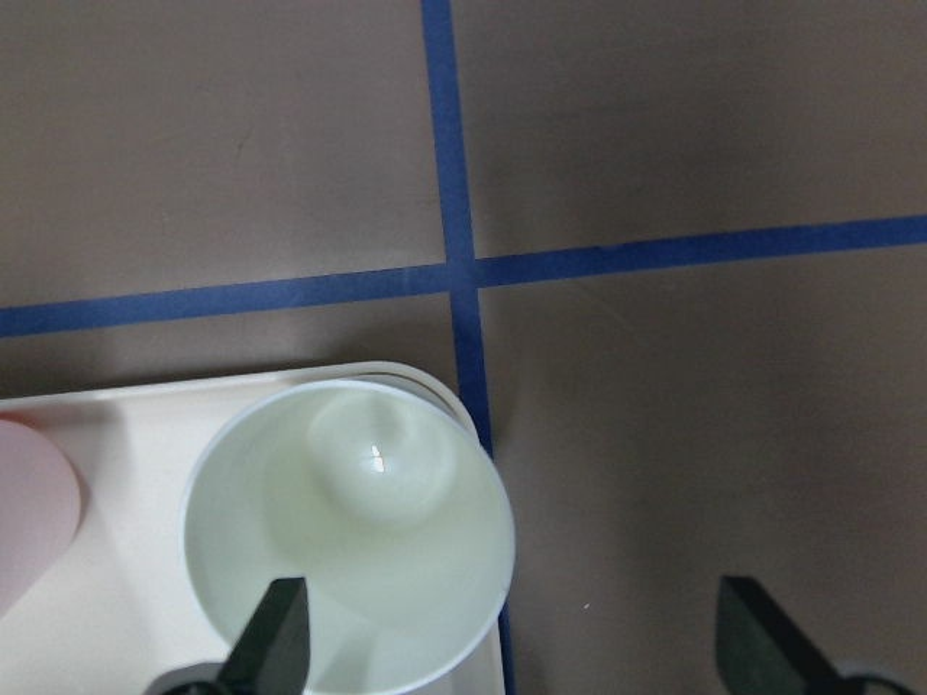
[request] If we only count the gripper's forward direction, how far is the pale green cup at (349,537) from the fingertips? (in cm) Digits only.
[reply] 7
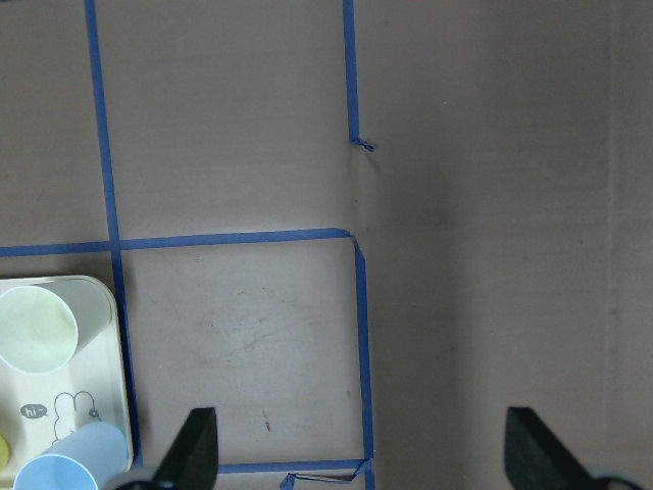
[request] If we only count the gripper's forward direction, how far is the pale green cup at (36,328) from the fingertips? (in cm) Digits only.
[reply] 27
